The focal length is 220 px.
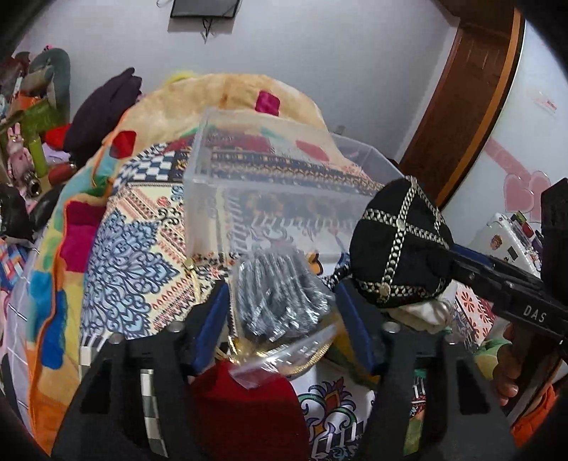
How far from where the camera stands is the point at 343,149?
0.31 metres

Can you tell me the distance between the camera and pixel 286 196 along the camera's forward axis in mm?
143

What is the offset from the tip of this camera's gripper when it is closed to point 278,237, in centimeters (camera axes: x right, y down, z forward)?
(-0.5, -2.8, 4.9)

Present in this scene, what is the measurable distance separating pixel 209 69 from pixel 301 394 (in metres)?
1.59

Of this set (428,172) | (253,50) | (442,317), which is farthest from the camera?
(428,172)

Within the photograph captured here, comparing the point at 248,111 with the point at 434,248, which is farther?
the point at 248,111

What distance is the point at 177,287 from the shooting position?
14.4 centimetres

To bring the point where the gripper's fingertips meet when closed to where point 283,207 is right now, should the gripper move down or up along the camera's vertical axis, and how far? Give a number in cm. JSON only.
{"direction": "up", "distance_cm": 5.0}

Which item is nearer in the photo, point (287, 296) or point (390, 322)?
point (390, 322)

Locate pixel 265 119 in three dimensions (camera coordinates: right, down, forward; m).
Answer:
(-0.024, -0.136, 0.248)

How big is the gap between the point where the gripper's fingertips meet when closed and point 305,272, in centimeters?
1.6

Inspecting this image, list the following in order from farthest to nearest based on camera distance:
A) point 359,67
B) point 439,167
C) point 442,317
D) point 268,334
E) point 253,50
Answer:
point 439,167 > point 359,67 > point 253,50 > point 442,317 > point 268,334

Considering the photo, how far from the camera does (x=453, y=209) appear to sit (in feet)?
3.40

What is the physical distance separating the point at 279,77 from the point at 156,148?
4.211ft

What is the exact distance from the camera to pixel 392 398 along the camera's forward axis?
0.133 ft

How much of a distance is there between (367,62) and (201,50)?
4.064 ft

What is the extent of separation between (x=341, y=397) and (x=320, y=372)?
0.03 metres

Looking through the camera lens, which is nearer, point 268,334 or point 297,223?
point 268,334

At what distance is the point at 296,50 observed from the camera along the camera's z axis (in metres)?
1.13

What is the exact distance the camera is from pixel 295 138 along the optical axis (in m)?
0.28

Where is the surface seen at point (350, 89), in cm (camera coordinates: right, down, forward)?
(53.4, -112.7, 145.1)

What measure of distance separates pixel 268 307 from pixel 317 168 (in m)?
0.28

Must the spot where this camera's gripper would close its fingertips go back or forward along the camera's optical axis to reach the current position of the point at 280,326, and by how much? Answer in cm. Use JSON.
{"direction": "back", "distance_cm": 2.5}

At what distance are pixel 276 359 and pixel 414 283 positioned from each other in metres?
0.10

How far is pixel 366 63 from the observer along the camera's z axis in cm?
127.3

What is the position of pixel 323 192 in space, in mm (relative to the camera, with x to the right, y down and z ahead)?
(27, -26, 151)

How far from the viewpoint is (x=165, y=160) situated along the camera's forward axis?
0.25 m
